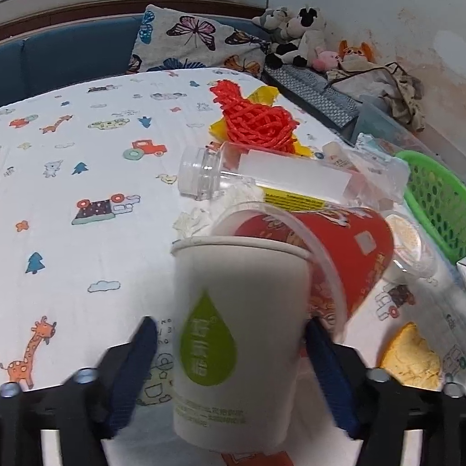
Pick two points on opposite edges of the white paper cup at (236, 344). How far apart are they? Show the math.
True size ≈ 4.8 cm
Opposite edges: (173, 344), (300, 344)
Size in the image = 300 − 173 = 127 px
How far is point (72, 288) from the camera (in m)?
0.163
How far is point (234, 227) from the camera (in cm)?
13.0
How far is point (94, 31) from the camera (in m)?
0.747
